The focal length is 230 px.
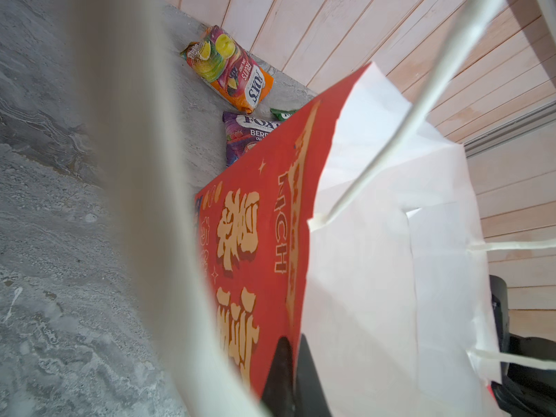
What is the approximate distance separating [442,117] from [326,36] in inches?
16.19

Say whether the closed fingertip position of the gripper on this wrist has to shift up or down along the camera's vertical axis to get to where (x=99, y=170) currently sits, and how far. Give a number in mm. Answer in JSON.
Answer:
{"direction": "up", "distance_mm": 97}

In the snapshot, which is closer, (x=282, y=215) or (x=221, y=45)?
(x=282, y=215)

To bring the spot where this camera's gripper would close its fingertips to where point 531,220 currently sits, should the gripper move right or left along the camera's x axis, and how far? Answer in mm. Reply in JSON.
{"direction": "right", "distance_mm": 671}

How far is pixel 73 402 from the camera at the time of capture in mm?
238

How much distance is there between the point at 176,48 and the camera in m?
0.414

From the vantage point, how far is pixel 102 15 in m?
0.366

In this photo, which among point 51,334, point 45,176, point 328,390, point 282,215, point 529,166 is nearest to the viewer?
point 282,215

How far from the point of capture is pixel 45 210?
0.888 ft

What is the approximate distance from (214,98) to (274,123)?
0.365 feet

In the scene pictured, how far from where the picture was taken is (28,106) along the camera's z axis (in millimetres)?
291

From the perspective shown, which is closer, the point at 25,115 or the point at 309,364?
the point at 309,364

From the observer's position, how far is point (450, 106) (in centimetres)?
60.4

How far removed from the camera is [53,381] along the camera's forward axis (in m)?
0.237

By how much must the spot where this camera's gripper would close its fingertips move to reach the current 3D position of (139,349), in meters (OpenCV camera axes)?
(-0.163, 0.098, 0.182)

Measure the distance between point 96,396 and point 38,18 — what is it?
0.429 metres

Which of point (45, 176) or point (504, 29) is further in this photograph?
point (504, 29)

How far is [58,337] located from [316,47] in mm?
581

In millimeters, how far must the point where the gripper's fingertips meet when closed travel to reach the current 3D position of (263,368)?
24

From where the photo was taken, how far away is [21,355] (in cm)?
23.2

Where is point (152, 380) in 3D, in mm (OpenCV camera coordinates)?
(-142, 184, 272)

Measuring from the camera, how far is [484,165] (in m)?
0.690

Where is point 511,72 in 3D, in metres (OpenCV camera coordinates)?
(0.536, -0.292, 0.511)

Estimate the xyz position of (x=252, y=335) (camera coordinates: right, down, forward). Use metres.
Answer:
(-0.013, 0.061, 0.119)

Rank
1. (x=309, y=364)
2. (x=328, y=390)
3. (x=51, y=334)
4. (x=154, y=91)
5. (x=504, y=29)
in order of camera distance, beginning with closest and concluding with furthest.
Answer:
1. (x=309, y=364)
2. (x=328, y=390)
3. (x=51, y=334)
4. (x=154, y=91)
5. (x=504, y=29)

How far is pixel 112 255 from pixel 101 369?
0.112 m

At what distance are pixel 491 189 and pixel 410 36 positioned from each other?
0.507 meters
